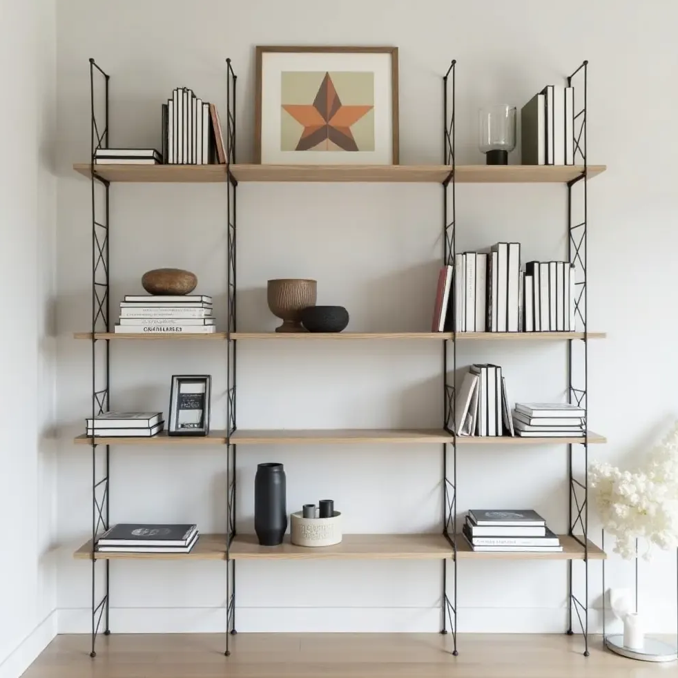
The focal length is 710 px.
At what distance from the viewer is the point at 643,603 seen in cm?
296

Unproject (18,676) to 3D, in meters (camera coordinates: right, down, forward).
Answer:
(-1.16, 1.22, 2.55)

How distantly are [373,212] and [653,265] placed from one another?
1202mm

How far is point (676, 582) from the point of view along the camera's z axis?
2976mm

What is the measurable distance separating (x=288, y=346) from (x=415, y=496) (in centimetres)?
83

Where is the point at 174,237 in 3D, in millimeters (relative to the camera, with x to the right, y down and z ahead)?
(-695, -427, 2980)

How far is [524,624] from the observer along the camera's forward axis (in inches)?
117

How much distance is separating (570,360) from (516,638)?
1172 mm

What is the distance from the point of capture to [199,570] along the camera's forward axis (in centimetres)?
298

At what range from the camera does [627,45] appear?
2.97m

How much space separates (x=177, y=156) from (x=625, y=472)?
2.11 m

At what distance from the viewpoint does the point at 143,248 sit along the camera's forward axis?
298 centimetres

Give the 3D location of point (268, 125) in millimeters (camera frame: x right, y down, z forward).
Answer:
(-295, -892, 2948)

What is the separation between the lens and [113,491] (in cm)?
299

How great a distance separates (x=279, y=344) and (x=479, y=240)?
0.95 metres

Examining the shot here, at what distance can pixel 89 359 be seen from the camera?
9.77 feet

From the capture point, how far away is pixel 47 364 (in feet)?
9.53

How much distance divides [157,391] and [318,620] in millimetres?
1178
